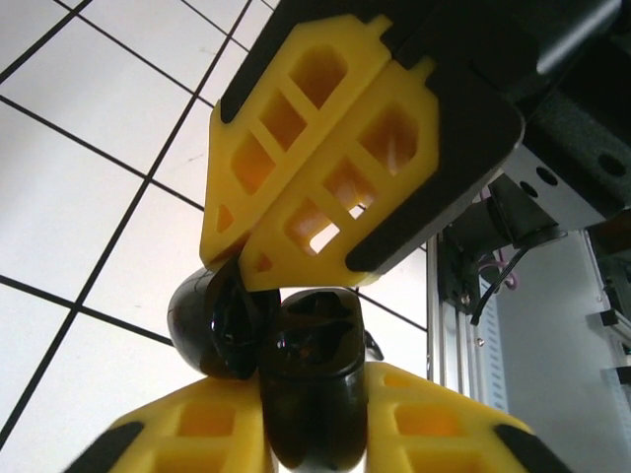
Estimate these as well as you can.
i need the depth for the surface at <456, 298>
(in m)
0.444 meters or so.

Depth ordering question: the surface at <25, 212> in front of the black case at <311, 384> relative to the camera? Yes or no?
no

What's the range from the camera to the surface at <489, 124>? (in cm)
6.2 centimeters or so.

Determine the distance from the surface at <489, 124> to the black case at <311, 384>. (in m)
~0.051 meters

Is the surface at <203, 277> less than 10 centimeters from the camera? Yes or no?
yes

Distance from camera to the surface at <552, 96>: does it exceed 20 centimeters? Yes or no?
no

